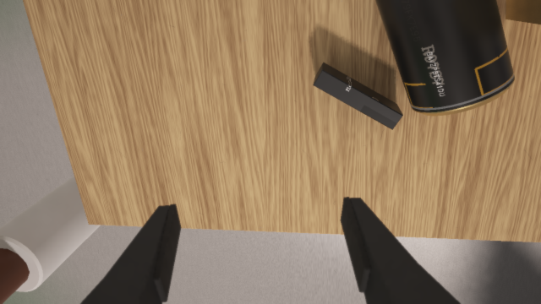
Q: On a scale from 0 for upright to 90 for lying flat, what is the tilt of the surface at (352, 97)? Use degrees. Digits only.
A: 90
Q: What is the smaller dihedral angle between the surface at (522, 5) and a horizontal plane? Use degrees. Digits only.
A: 90
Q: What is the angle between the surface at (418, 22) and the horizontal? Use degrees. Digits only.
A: 30
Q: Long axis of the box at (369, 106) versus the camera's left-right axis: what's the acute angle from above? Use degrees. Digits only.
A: 28
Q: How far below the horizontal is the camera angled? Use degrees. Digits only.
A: 65
